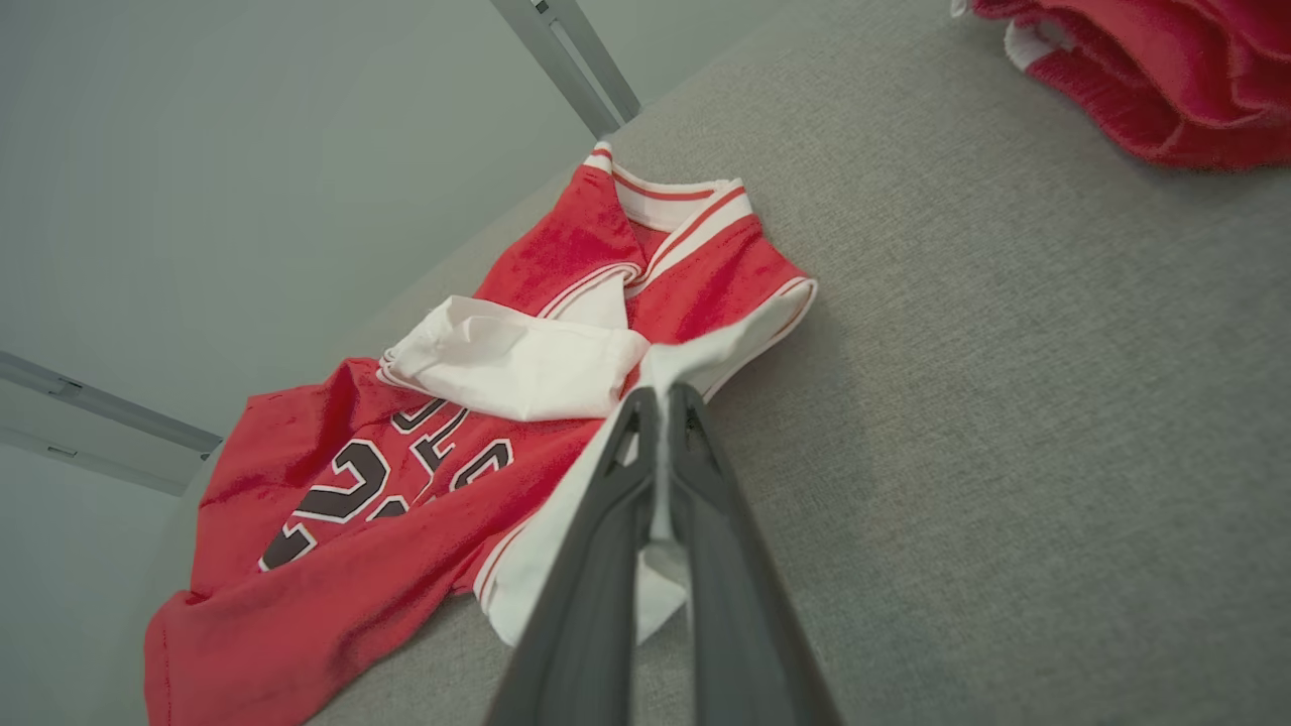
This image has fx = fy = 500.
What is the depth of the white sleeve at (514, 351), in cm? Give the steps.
Physical span ≈ 5.0 cm
Edge pixels: (502, 416), (522, 312)
Span in pixels = √((522 − 502)² + (416 − 312)²) = 106 px
Depth = focal length × physical span ÷ span in pixels = 500 × 5.0 ÷ 106 = 23.6 cm
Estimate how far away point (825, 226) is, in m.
0.21
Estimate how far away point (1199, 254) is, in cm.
13.5
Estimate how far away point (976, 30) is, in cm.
22.4
